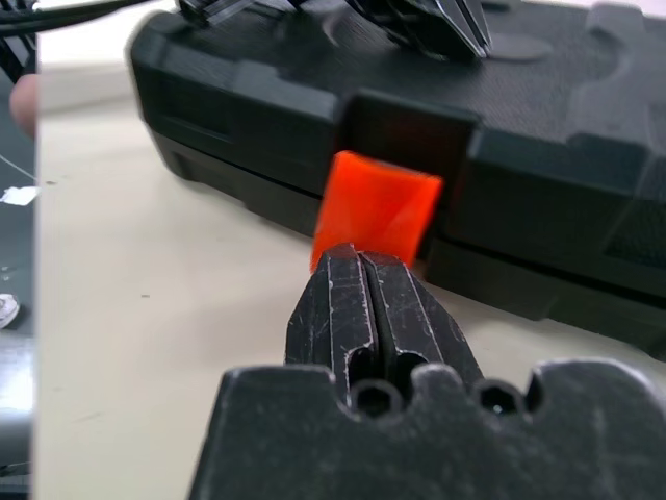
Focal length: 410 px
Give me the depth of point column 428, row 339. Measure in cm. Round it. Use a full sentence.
Point column 428, row 339 is at a depth of 6 centimeters.
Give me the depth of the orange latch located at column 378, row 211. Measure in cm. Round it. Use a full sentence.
The orange latch located at column 378, row 211 is at a depth of 11 centimeters.
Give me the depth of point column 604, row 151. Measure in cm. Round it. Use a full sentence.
Point column 604, row 151 is at a depth of 10 centimeters.
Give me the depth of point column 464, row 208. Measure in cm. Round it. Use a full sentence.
Point column 464, row 208 is at a depth of 11 centimeters.
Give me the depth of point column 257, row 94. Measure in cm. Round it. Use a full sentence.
Point column 257, row 94 is at a depth of 13 centimeters.
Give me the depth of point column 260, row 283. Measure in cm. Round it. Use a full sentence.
Point column 260, row 283 is at a depth of 15 centimeters.
